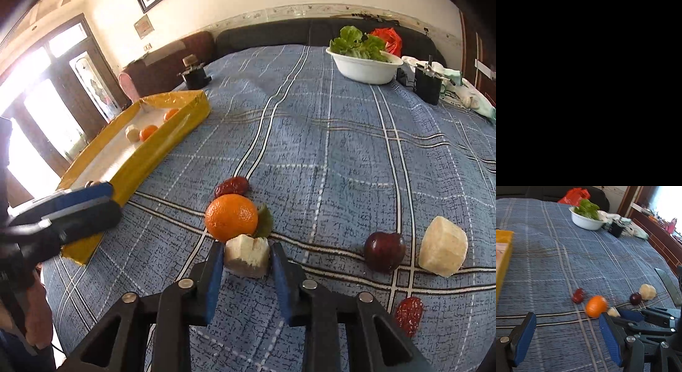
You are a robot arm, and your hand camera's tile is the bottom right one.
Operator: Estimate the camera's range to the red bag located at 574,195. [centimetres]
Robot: 94.8 centimeters.
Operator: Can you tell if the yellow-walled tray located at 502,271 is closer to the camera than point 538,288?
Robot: Yes.
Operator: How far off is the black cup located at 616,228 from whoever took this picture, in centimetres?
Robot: 46.8 centimeters.
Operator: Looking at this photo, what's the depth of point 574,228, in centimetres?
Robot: 40.4 centimeters.
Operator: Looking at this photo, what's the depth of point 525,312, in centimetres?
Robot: 16.4 centimeters.
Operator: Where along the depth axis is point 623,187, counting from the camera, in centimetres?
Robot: 152.5 centimeters.
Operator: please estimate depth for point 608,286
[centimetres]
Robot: 26.6 centimeters.
